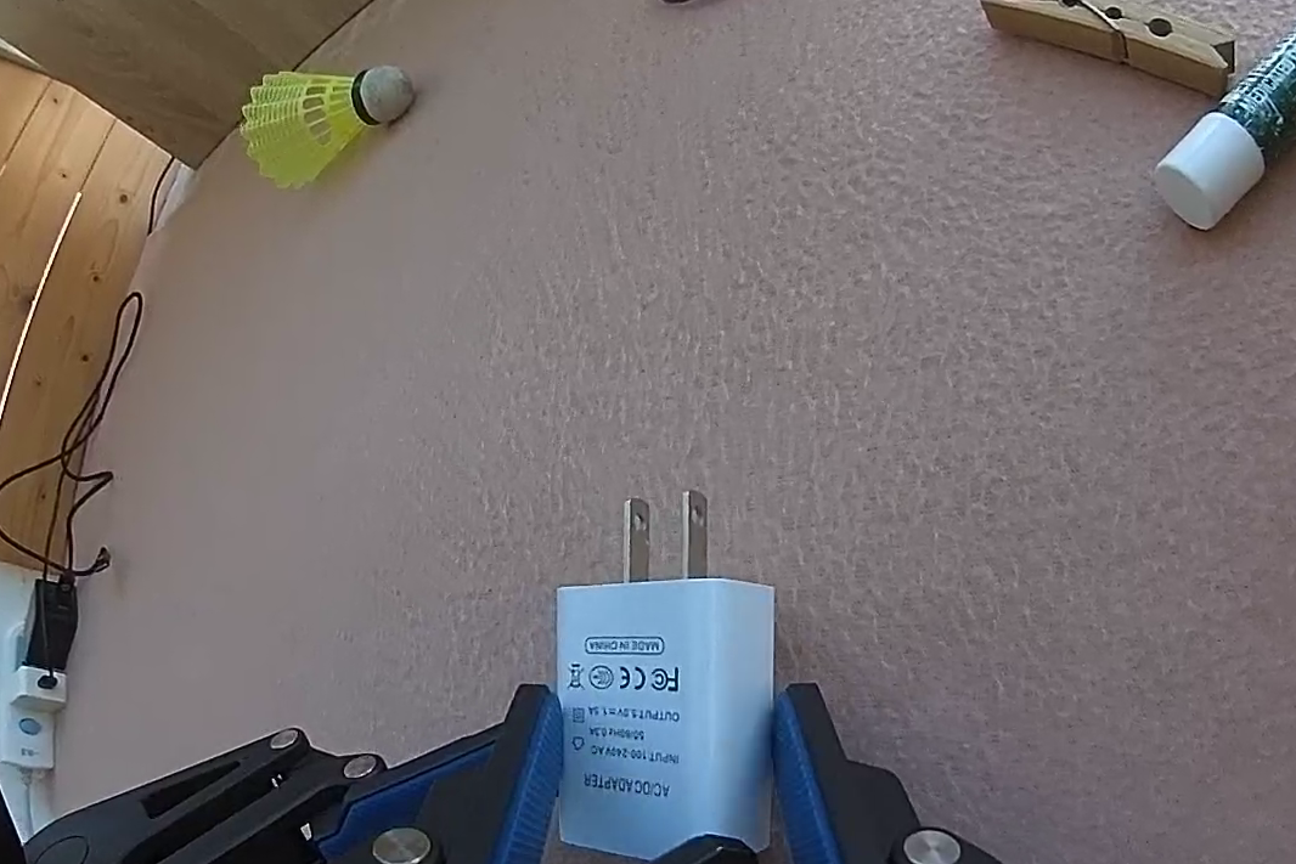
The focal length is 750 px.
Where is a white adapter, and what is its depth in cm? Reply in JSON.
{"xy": [664, 716], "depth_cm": 11.4}
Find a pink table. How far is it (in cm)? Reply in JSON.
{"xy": [905, 397], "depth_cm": 13.7}
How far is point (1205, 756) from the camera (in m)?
0.093
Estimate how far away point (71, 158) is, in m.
0.487
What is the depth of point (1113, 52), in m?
0.117
